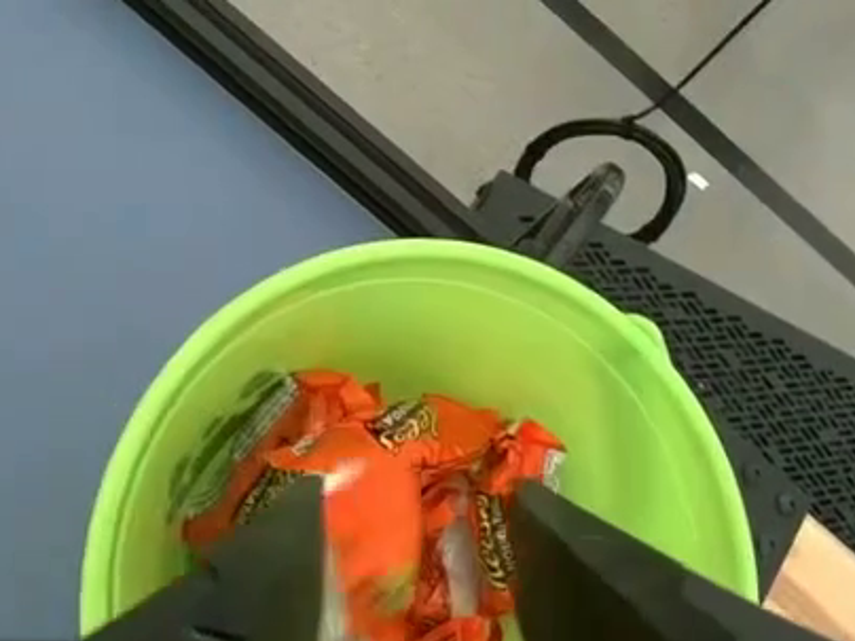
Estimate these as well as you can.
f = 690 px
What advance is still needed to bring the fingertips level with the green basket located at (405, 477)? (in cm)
7
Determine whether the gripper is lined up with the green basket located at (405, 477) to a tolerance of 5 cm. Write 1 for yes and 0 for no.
1
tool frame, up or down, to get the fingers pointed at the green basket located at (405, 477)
down
